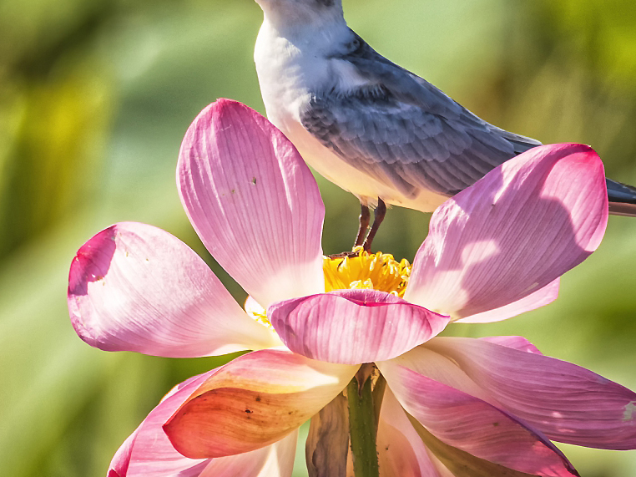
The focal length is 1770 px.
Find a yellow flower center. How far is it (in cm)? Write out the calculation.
Pixel: (368, 272)
Edge pixels: (325, 272), (409, 274)
Apparent span = sqrt((409 - 325)**2 + (274 - 272)**2) = 84 px
Real span ~ 3.7 cm
Distance from the camera = focal length * real span / apparent span = 1770 * 3.7 / 84 = 78.0 cm
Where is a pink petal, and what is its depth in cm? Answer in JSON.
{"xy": [546, 392], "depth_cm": 68.7}
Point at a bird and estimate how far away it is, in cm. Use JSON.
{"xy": [376, 105], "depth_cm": 79.3}
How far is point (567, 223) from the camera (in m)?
0.667
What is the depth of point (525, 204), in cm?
67.2
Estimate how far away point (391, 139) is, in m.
0.785
